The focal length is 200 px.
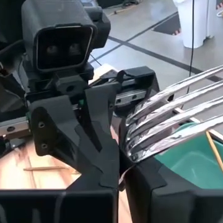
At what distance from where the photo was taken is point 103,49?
2.977m

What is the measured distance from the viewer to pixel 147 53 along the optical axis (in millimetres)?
2463

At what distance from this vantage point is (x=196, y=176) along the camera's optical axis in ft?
1.307

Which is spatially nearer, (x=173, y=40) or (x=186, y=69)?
(x=186, y=69)

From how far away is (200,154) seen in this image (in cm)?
42.5

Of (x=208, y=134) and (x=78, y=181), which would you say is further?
(x=208, y=134)

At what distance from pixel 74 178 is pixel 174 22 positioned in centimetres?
293.0

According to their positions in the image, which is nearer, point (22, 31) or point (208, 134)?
point (22, 31)

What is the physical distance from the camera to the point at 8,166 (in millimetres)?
597

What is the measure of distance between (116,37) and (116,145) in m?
3.275

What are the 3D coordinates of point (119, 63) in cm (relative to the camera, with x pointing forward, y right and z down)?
(251.7, 9.3, -59.9)

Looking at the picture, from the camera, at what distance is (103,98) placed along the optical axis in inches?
6.63

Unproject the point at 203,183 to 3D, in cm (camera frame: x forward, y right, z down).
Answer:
(38.5, 17.4, 13.7)

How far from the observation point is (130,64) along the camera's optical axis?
2.418 meters

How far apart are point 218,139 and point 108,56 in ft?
8.138

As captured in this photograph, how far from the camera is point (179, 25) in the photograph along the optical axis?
2731mm

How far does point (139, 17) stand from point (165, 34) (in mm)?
969

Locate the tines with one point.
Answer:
[191,115]
